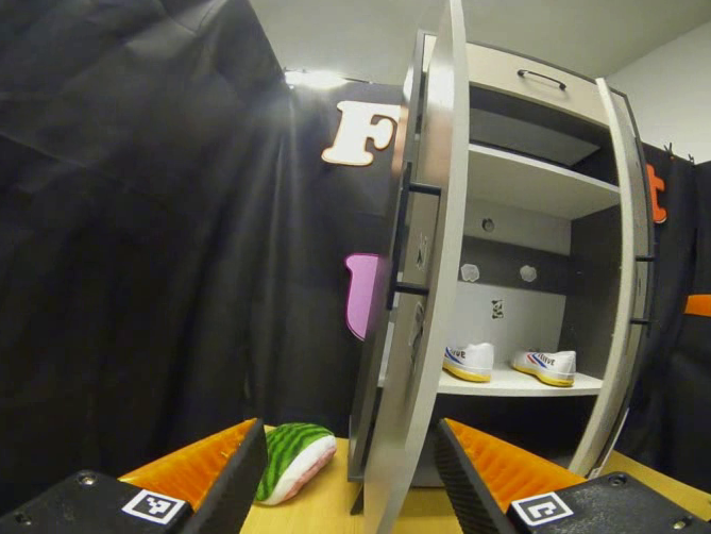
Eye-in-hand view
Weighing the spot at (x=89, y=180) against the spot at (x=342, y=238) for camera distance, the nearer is the spot at (x=89, y=180).
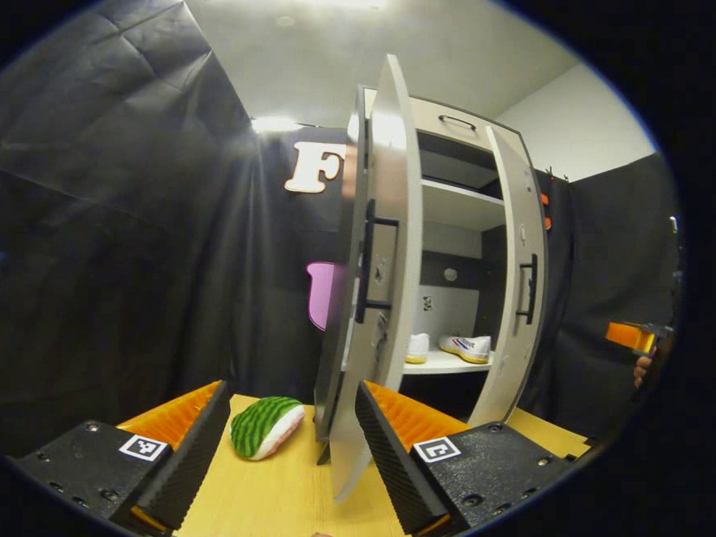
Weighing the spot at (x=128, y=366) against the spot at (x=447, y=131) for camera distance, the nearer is the spot at (x=128, y=366).
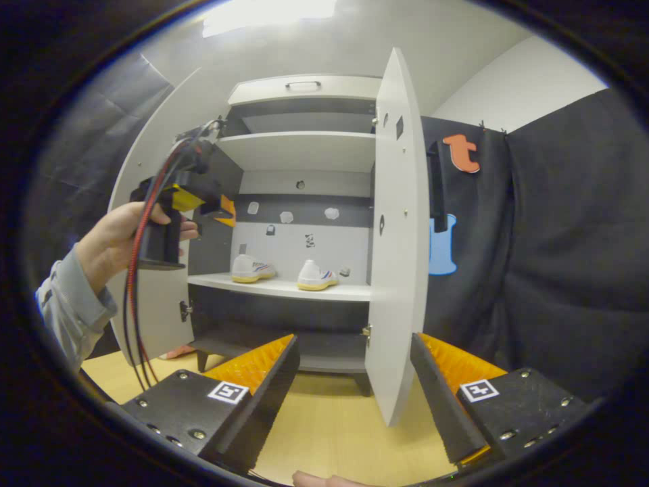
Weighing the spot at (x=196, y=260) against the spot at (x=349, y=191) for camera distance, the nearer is the spot at (x=196, y=260).
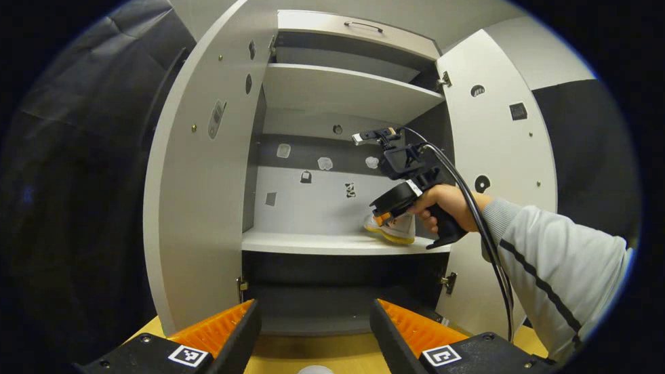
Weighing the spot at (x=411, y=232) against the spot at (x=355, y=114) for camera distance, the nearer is the spot at (x=411, y=232).
